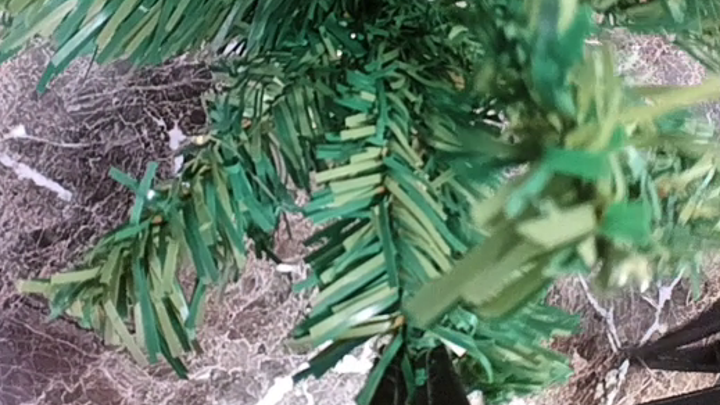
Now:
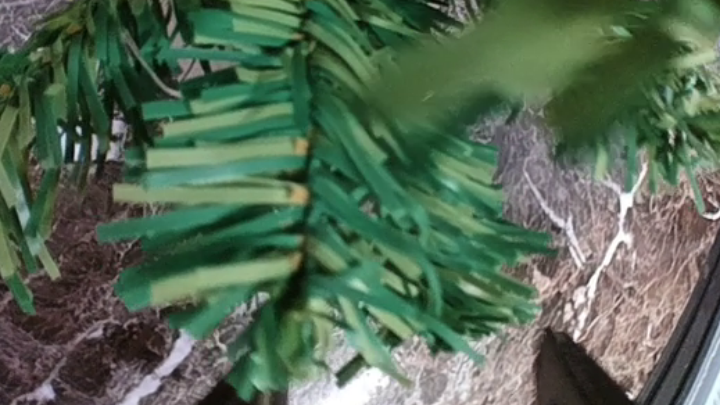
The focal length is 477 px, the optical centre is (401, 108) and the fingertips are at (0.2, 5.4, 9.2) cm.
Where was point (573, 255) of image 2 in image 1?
[610, 341]
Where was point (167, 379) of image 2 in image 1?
out of view
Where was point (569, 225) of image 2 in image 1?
[610, 314]
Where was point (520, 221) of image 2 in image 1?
[567, 309]
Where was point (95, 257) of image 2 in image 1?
[210, 315]
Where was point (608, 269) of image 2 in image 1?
[640, 355]
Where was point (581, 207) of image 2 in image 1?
[623, 299]
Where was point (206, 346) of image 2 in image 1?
[295, 393]
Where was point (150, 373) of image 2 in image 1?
out of view
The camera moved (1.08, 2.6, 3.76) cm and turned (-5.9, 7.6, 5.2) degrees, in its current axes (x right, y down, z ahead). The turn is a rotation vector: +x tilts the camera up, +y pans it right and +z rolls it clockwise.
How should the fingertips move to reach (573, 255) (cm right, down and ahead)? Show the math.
In image 1: (610, 341)
Lens distortion: too large to triangulate
Depth by eye ≈ 25.6 cm
Right of the camera ≈ 10.0 cm
Down from the camera ≈ 8.6 cm
Offset = (right, down, depth) - fingertips = (10.0, 8.6, 25.6) - (0.2, 5.4, 9.2) = (9.8, 3.2, 16.4) cm
Between the fingers? no
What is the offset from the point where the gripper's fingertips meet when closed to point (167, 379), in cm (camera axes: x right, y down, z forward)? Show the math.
In image 1: out of view, so can't triangulate
Depth by eye ≈ 13.8 cm
Right of the camera ≈ -8.4 cm
Down from the camera ≈ 9.8 cm
Offset = (right, down, depth) - fingertips = (-8.4, 9.8, 13.8) - (0.2, 5.4, 9.2) = (-8.6, 4.4, 4.6) cm
Between the fingers? no
